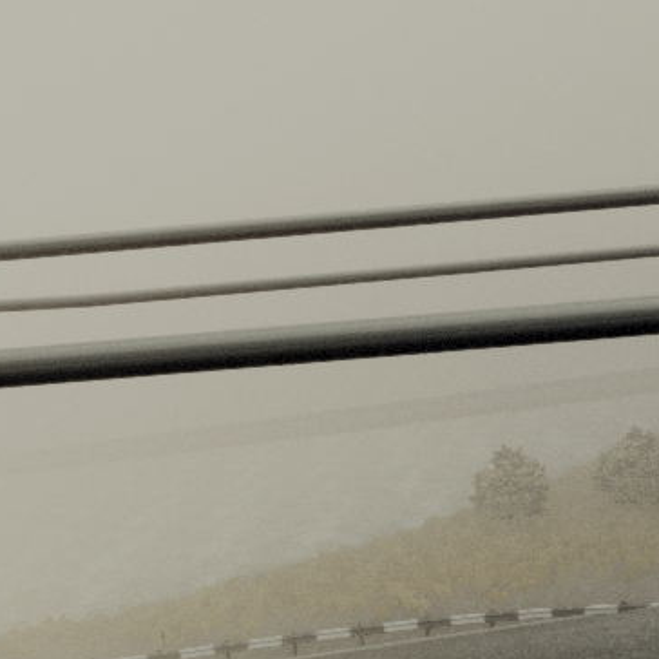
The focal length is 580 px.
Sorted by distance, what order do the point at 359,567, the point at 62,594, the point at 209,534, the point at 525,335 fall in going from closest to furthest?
the point at 525,335 < the point at 359,567 < the point at 62,594 < the point at 209,534

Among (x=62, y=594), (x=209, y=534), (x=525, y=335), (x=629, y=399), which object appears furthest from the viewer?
(x=629, y=399)

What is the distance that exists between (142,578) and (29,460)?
27.4 metres

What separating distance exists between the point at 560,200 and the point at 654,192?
37 centimetres

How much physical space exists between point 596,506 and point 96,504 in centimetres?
2948

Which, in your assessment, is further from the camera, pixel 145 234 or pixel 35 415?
pixel 35 415

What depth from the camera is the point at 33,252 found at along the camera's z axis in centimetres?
240

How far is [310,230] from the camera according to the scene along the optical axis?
7.93 feet

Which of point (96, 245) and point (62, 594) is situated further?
point (62, 594)

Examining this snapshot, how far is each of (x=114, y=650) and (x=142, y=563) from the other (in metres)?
7.97

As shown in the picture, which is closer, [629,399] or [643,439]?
[643,439]

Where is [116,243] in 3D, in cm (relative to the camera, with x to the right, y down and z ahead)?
(-86, -33, 239)

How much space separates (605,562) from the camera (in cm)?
1946

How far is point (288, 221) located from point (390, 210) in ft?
1.34

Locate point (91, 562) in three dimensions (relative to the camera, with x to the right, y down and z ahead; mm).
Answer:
(-11569, 11367, 26791)

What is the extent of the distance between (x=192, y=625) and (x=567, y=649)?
38.1ft

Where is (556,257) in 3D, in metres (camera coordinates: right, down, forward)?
(1.42, -0.42, 3.73)

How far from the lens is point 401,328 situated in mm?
1159
